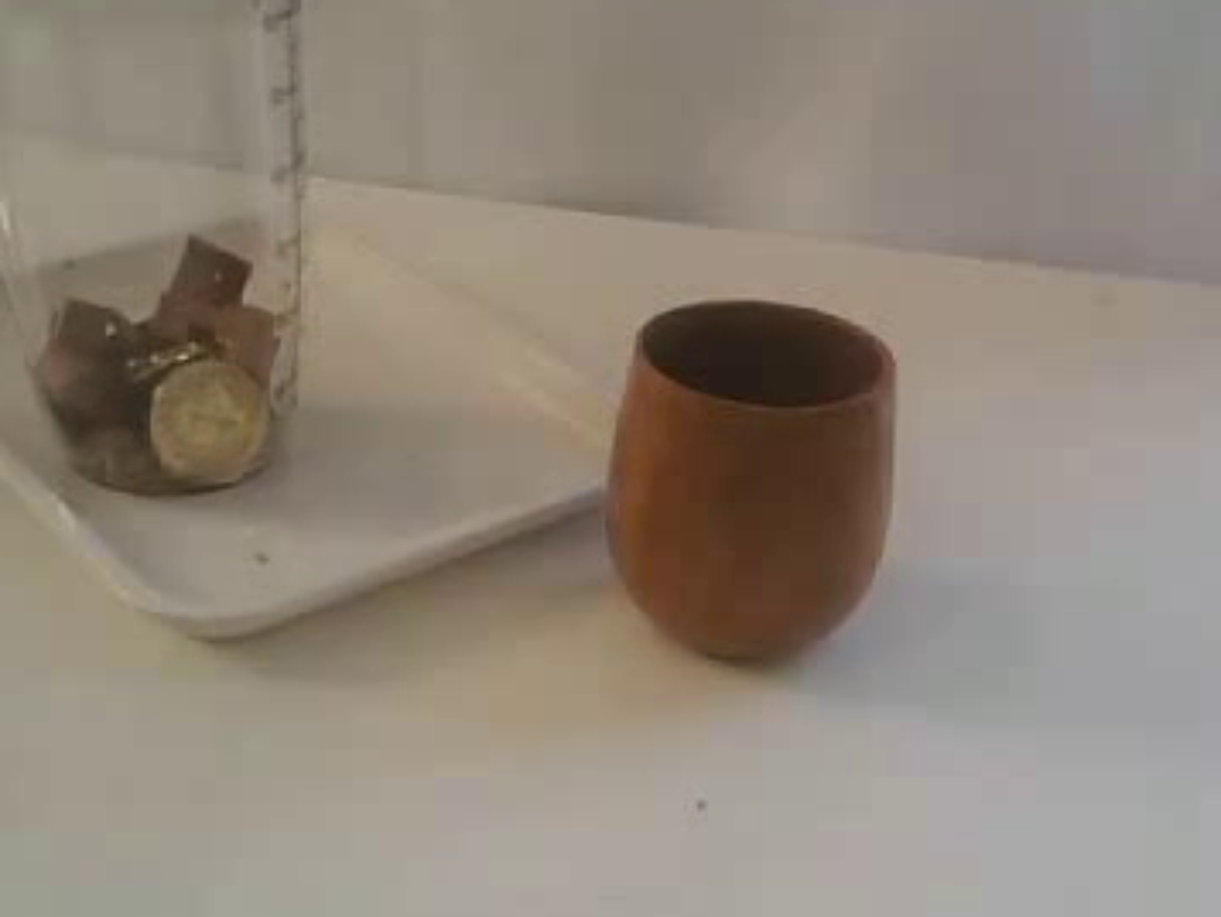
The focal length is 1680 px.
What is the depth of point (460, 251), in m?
0.674
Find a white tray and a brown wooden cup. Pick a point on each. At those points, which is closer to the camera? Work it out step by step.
White tray: pixel (442, 436), depth ≈ 53.9 cm
Brown wooden cup: pixel (757, 436), depth ≈ 39.5 cm
Comparison: 39.5 < 53.9
Answer: brown wooden cup
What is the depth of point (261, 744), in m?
0.403
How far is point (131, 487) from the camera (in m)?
0.490
